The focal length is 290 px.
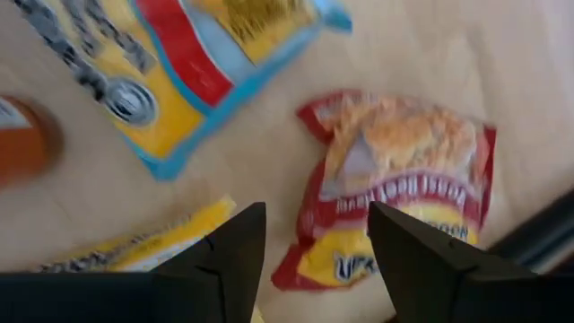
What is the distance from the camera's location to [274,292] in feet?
0.62

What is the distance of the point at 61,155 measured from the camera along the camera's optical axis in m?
0.15

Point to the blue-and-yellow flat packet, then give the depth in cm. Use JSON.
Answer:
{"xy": [171, 82], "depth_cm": 12.4}

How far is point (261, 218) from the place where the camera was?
0.09 metres

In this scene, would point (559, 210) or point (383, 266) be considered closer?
point (383, 266)

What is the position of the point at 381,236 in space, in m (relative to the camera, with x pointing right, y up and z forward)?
(0.030, -0.024, 0.093)

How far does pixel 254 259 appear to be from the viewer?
0.08 meters

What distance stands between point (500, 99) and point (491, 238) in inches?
4.25

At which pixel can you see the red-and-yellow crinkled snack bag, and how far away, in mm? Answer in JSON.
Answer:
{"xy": [395, 180], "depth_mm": 149}

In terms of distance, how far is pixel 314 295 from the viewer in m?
0.20

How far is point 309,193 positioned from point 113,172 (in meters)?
0.11

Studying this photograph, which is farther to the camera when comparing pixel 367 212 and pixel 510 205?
pixel 510 205

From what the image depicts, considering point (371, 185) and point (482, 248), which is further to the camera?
point (482, 248)

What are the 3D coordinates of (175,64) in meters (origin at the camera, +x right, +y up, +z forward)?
(-0.047, 0.041, 0.120)

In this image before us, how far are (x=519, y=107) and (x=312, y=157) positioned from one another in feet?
0.55

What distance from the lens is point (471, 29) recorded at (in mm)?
195

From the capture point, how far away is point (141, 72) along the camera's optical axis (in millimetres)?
119

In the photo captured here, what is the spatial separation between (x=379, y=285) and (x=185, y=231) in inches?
5.73

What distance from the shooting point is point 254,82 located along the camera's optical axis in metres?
0.14
